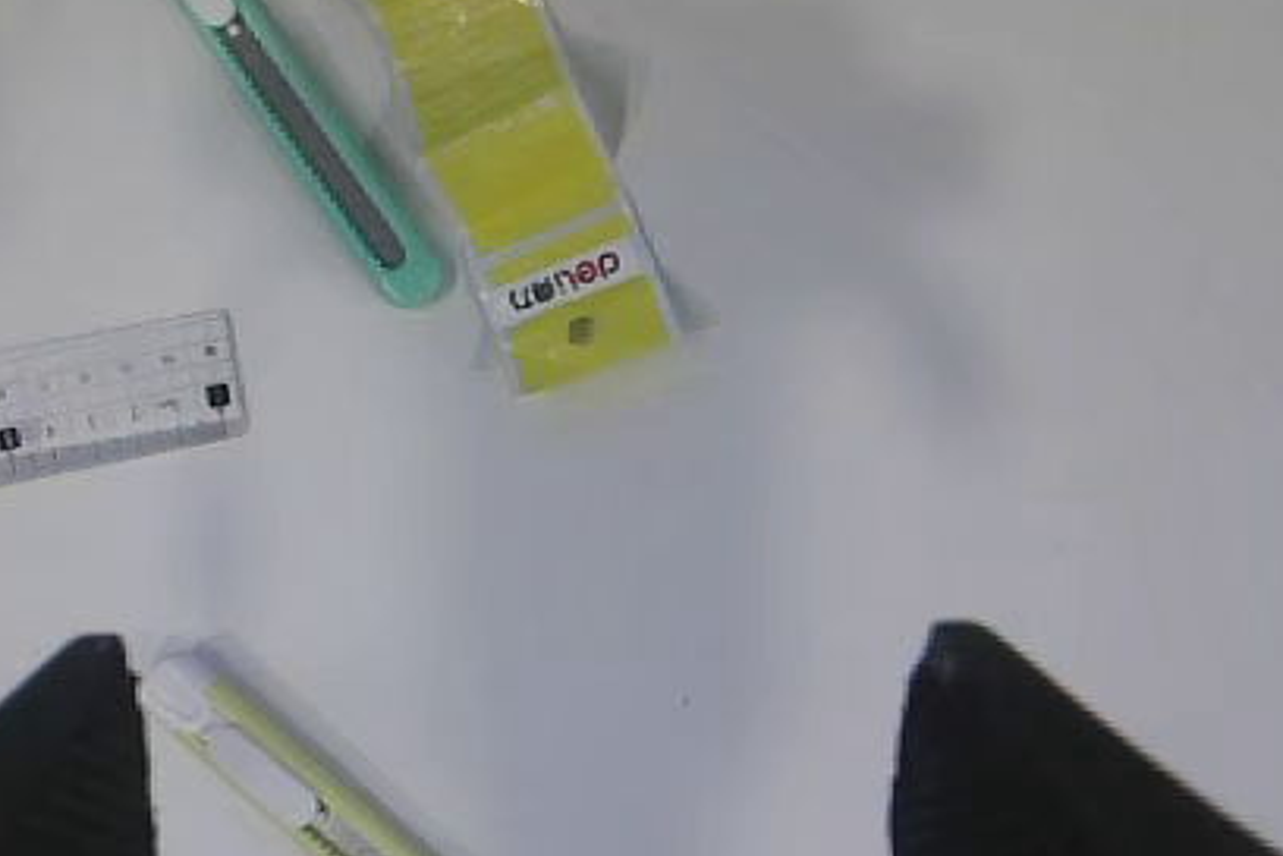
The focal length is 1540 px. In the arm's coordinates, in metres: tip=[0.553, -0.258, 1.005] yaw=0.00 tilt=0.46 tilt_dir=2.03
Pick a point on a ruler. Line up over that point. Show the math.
Ruler: at (136, 391)
Going straight down, the gripper lands at: (709, 452)
Error right in the picture ≈ -0.132 m
Error up in the picture ≈ 0.013 m
Picture right, in the arm's axes = (cos(yaw), sin(yaw)) = (cos(0.00), sin(0.00)) = (1.000, 0.000)
Picture up, in the arm's axes = (-sin(yaw), cos(yaw)) = (0.000, 1.000)
Move = error right * picture right + error up * picture up = -0.132 * (1.000, 0.000) + 0.013 * (0.000, 1.000) = (-0.132, 0.013) m
Goal = tip + move = (0.553, -0.258) + (-0.132, 0.013) = (0.421, -0.245) m
Length of the move = sqrt((-0.132)^2 + 0.013^2) = 0.133 m
Already lined up (within 0.02 m)? 0.133 >= 0.02, so no
